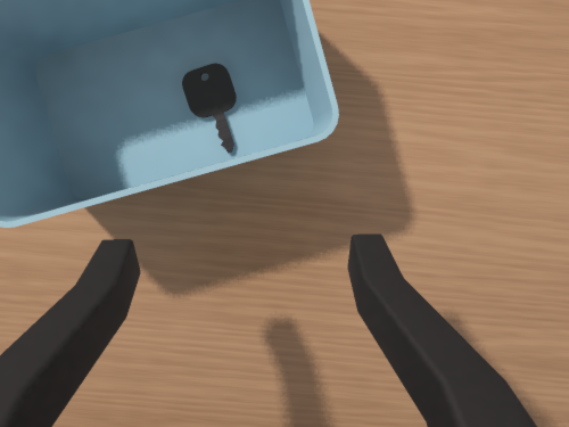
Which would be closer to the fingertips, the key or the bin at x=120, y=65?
It's the key that's closer.
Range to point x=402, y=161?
Roughly 21.2 centimetres.
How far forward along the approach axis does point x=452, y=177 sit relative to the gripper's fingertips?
Close to 7.3 centimetres.
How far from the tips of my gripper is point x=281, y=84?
My estimate: 9.7 centimetres.
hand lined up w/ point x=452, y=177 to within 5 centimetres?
Nope
